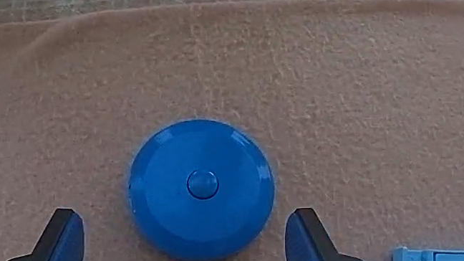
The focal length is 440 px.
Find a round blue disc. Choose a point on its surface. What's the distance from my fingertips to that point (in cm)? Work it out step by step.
Where the fingertips would meet: pixel (183, 218), depth ≈ 13.1 cm
Round blue disc: pixel (199, 178), depth ≈ 14.5 cm
Ahead = object depth − fingertip depth = 14.5 − 13.1 = 1.4 cm
Right of the fingertips ≈ 0.5 cm
Down from the fingertips ≈ -1.0 cm
Total distance = √(ahead² + right² + down²) = √(1.4² + 0.5² + (-1.0)²) = 1.8 cm
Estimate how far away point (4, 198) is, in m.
0.151
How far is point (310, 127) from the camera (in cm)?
17.1
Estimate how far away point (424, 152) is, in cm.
16.7
